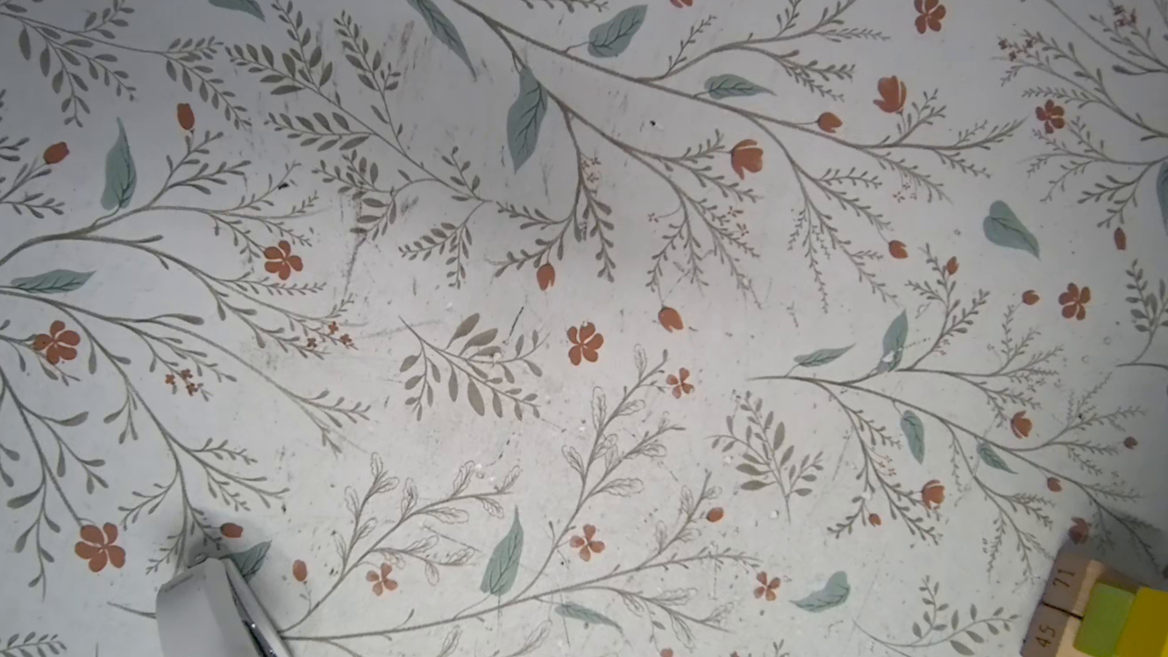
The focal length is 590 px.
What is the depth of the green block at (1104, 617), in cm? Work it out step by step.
True span ≈ 2.9 cm
Opposite edges: (1092, 655), (1115, 588)
Span in pixels = √((1115 − 1092)² + (655 − 588)²) = 71 px
Distance from the camera = focal length × true span / span in pixels = 590 × 2.9 / 71 = 24.1 cm
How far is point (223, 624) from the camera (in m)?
0.21
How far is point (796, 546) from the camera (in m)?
0.26
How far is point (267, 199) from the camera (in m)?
0.24
